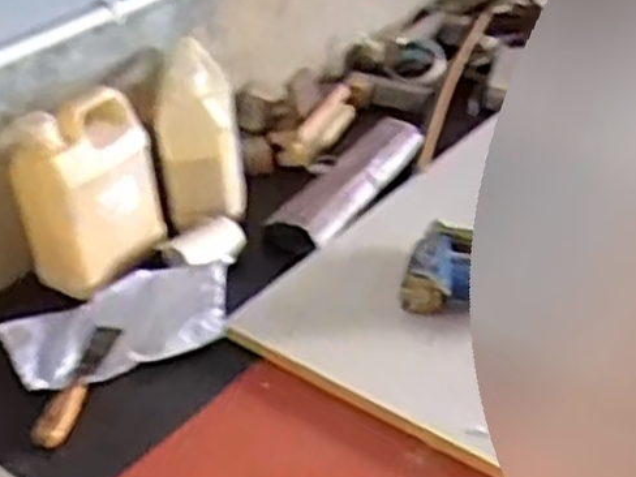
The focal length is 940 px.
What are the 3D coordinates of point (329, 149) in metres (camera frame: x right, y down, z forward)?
(0.018, -0.147, 1.541)

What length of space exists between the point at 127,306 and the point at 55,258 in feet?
0.38

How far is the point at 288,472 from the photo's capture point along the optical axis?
0.88 metres

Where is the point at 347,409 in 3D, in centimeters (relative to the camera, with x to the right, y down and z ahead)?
(3.1, 18.0, 98.7)

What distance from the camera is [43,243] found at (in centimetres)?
111.7

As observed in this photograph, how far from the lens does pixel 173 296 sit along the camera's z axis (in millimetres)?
1055

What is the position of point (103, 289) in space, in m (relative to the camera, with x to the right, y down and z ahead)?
(-0.254, 0.061, 1.120)

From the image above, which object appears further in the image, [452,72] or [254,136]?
[452,72]

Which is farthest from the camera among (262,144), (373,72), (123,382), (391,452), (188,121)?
(373,72)

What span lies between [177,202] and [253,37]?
35.7 cm

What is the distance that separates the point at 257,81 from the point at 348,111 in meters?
0.16

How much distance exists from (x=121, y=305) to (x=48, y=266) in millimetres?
116

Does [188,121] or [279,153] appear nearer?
[188,121]

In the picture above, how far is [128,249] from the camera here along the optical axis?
116.4 centimetres

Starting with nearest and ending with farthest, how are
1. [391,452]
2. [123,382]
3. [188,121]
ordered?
1. [391,452]
2. [123,382]
3. [188,121]

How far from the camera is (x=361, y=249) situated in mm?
1226

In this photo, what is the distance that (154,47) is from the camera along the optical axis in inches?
50.97

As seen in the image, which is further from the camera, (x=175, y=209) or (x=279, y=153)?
(x=279, y=153)

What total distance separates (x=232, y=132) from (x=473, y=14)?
31.06 inches

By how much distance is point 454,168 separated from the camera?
1.41m

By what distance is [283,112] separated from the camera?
4.745 ft

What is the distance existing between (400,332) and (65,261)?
1.346 feet

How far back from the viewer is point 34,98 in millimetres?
1136
